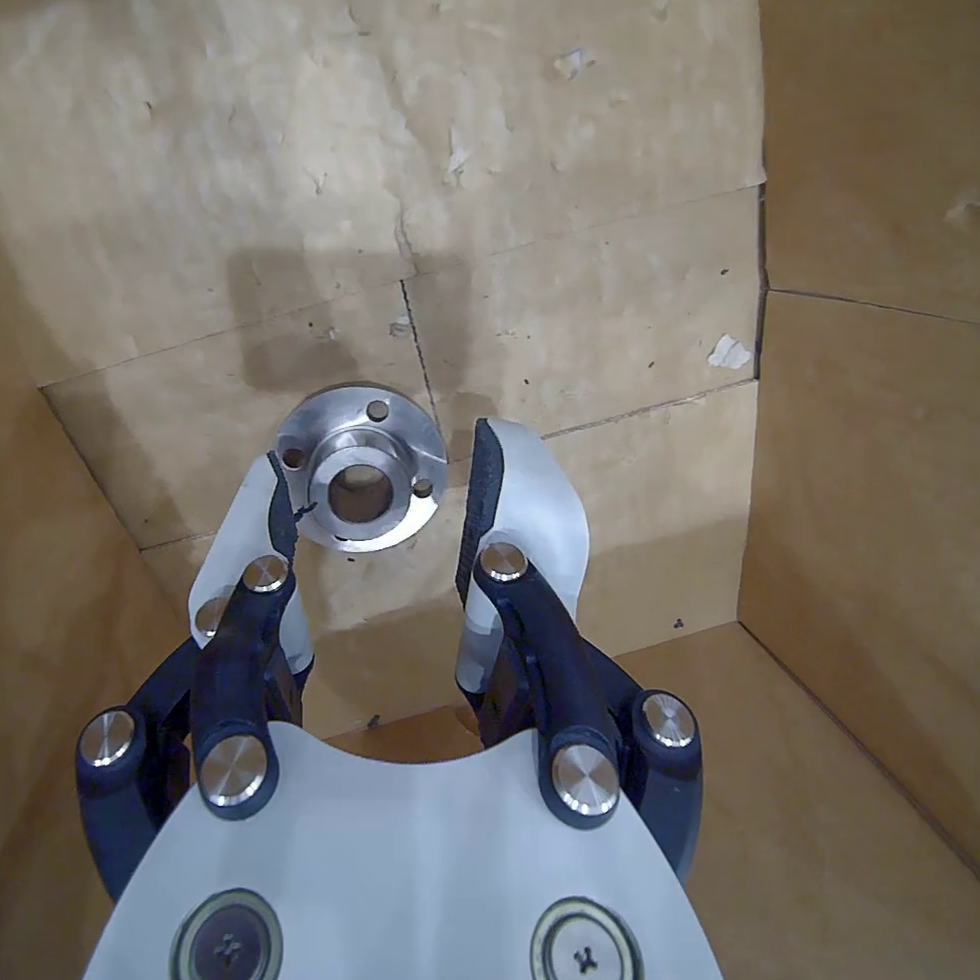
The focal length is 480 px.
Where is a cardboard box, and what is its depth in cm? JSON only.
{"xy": [596, 312], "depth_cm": 14.4}
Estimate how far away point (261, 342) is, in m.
0.14
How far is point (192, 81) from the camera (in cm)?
11.0
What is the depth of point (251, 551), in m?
0.10
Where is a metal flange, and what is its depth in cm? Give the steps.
Position in the image: (362, 480)
Edges: (342, 387), (389, 546)
Apparent size = √((389 - 342)² + (546 - 387)²) = 166 px
Physical size ≈ 5.3 cm
Depth = focal length · physical size / apparent size = 480 · 5.3 / 166 = 15.3 cm
